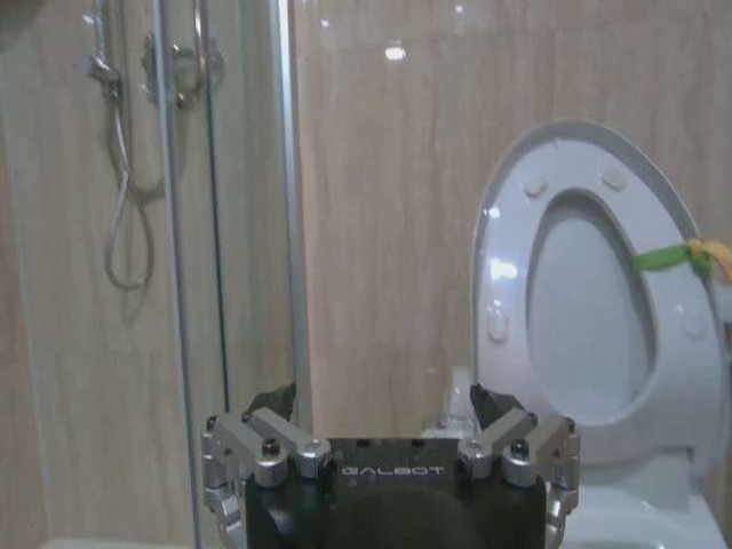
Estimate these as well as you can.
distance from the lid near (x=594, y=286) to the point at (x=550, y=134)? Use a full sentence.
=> The lid near (x=594, y=286) and the point at (x=550, y=134) are 228 millimeters apart.
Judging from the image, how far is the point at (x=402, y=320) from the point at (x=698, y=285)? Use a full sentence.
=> The point at (x=402, y=320) and the point at (x=698, y=285) are 589 millimeters apart.
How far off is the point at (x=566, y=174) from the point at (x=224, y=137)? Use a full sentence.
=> In the real scene, the point at (x=224, y=137) and the point at (x=566, y=174) are separated by 608 millimeters, point to point.
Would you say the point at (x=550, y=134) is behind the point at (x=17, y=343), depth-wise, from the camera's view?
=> no
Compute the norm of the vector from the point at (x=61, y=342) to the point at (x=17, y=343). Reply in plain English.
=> Straight-line distance, the point at (x=61, y=342) to the point at (x=17, y=343): 132 millimeters.
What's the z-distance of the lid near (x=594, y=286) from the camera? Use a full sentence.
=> The z-distance from the camera to the lid near (x=594, y=286) is 664 millimeters.
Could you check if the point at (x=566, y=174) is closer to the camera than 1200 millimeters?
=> yes
